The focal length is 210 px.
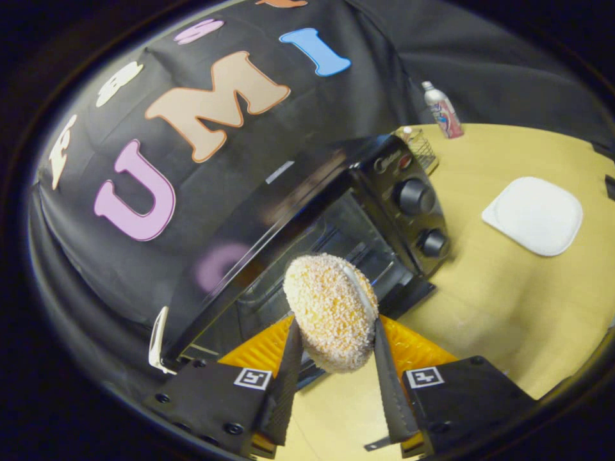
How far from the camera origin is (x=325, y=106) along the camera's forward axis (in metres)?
0.561

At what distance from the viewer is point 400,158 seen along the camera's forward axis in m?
0.144

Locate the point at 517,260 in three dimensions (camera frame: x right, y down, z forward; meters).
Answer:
(0.250, 0.039, 0.154)

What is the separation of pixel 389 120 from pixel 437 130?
0.672 feet

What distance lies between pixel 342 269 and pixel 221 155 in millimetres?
553

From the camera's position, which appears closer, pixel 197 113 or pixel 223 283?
pixel 223 283

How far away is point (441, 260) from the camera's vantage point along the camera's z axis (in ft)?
0.769

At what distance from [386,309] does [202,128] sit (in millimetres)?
637

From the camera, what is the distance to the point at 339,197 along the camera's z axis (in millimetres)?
146

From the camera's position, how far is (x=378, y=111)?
2.032ft

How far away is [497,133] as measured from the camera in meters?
0.326

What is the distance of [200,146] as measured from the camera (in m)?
0.490

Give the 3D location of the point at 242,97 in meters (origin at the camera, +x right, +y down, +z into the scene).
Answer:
(-0.207, -0.436, 0.467)

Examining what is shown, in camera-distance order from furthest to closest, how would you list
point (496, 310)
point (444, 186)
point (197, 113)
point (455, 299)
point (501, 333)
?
point (197, 113) → point (444, 186) → point (455, 299) → point (496, 310) → point (501, 333)

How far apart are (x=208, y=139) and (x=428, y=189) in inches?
22.55

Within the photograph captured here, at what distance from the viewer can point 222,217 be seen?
0.591 m

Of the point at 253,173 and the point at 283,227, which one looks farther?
the point at 253,173

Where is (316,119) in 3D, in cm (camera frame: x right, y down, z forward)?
(1.4, -39.9, 57.2)

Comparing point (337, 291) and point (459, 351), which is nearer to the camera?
point (337, 291)

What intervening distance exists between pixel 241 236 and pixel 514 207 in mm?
356

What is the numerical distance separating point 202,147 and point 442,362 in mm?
655

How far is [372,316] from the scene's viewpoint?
11.4cm

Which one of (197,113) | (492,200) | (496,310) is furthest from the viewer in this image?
(197,113)
